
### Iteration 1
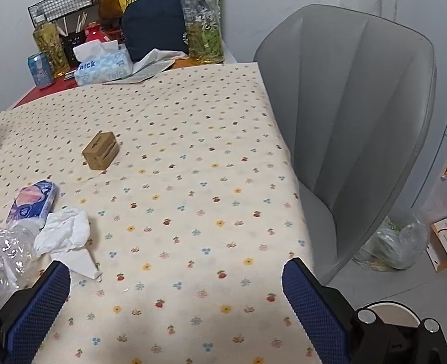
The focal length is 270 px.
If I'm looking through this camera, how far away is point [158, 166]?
Around 332 millimeters

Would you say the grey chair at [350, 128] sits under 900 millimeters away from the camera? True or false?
True

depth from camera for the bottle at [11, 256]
Around 189 millimeters

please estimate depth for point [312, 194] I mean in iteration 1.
Around 697 millimeters

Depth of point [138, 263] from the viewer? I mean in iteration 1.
Around 229 millimeters


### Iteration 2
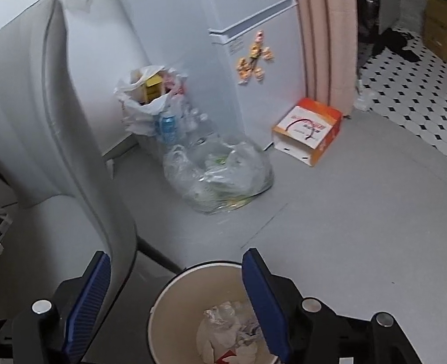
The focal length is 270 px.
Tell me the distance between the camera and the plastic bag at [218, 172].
Around 905 millimeters

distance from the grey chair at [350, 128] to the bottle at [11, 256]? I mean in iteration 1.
Around 636 millimeters

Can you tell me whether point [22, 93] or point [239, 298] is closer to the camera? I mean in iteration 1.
Point [239, 298]

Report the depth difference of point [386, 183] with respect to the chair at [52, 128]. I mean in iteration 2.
Around 656 millimeters

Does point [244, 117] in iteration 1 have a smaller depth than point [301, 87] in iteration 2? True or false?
True

